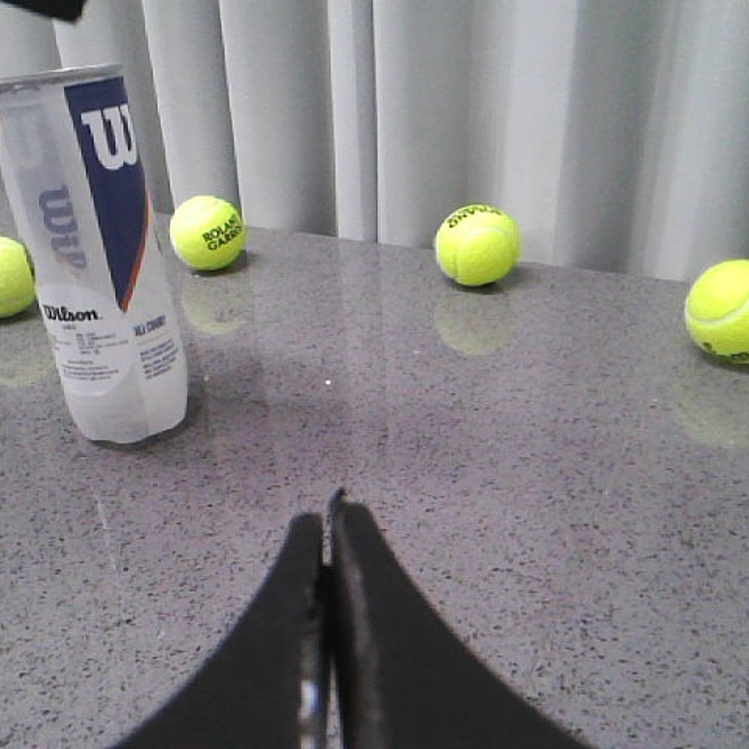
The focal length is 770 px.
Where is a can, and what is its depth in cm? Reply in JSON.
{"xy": [58, 124], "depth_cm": 34.6}
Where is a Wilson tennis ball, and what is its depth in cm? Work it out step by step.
Location: (745, 311)
Edges: (745, 259), (745, 362)
Span in the image = 362 - 259 = 103 px
Real span ≈ 6.6 cm
Distance = focal length · real span / span in the image = 770 · 6.6 / 103 = 49.3 cm
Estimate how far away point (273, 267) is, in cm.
71.1
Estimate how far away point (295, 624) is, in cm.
8.1
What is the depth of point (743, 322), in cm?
47.9
